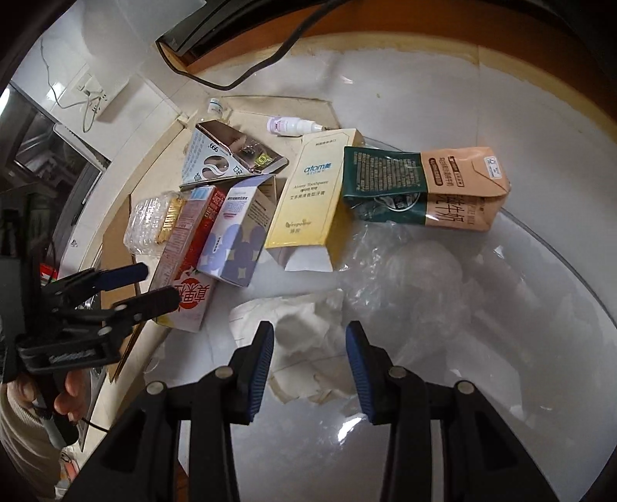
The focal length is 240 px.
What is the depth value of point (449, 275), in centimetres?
Somewhere near 11.2 cm.
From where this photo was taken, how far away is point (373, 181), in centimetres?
I'd say 13.5 cm.
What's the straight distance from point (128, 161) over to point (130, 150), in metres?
Best guess: 0.034 m.
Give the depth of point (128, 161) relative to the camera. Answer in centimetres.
Point (128, 161) sits about 48.4 cm away.
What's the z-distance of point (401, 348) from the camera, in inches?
Point (401, 348) sits about 5.5 in away.
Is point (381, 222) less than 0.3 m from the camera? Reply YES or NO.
YES
